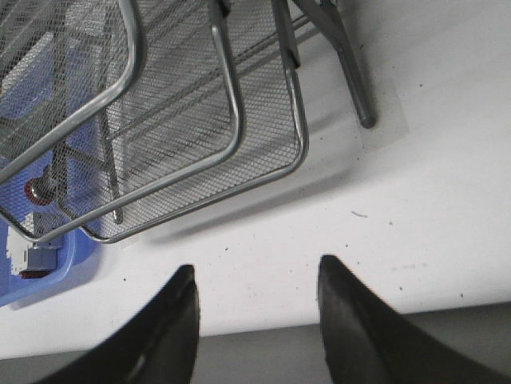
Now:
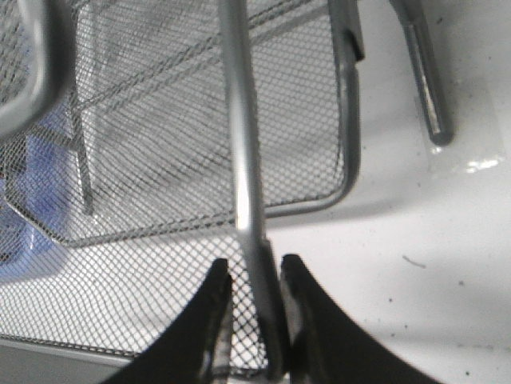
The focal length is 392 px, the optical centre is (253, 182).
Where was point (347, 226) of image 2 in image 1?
[314, 198]
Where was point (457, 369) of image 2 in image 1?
[394, 286]
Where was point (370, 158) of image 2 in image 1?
[325, 146]
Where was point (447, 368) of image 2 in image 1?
[388, 287]
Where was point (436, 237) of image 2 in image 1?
[372, 193]
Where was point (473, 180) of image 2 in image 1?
[391, 149]
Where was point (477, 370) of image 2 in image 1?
[407, 284]
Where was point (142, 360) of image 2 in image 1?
on the gripper
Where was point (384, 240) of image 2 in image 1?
[339, 202]
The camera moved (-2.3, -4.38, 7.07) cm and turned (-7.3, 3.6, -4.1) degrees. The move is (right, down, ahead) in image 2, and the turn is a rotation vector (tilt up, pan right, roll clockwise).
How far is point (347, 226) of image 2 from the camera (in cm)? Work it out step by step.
Same point in image 1: (314, 198)
Lens distortion: small
With the camera's turn undone = (314, 198) rotated by (7.3, -3.6, 4.1) degrees = (290, 151)
Disparity in y = 151 - 226 = -75 px
Pixels from centre = 151 - 182 = -31 px
Depth = (focal length × move down - pixels from centre × move ahead) / disparity = (392 × (-4.38) - (-31) × 7.07) / (-75) = (-1716.96 - (-219.17)) / (-75) = -1497.79 / (-75) = 20.0 cm
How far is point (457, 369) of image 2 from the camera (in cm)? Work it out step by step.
Same point in image 1: (394, 286)
Lens distortion: small
With the camera's turn undone = (394, 286) rotated by (7.3, -3.6, 4.1) degrees = (358, 241)
Disparity in y = 241 - 369 = -128 px
Pixels from centre = 241 - 182 = 59 px
Depth = (focal length × move down - pixels from centre × move ahead) / disparity = (392 × (-4.38) - 59 × 7.07) / (-128) = (-1716.96 - 417.13) / (-128) = -2134.09 / (-128) = 16.7 cm
